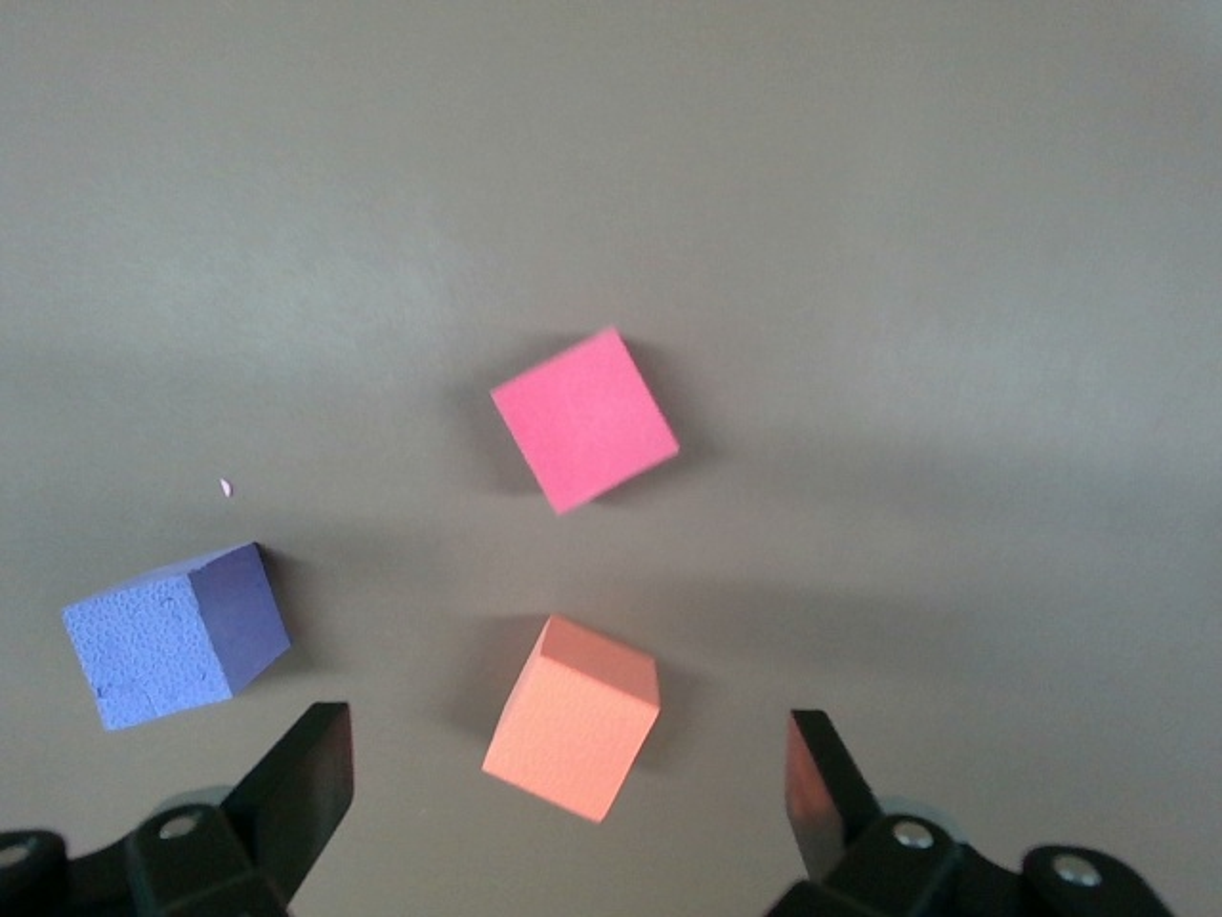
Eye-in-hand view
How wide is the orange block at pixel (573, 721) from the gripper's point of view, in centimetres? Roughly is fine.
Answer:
Around 6 centimetres.
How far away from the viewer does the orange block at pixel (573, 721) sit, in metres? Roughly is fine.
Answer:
Around 0.32 metres.
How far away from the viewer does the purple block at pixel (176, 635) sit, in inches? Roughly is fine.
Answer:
Around 13 inches.
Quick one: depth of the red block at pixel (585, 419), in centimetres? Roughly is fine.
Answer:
Around 31 centimetres.
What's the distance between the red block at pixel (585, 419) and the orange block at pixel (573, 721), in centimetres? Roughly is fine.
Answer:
Around 13 centimetres.
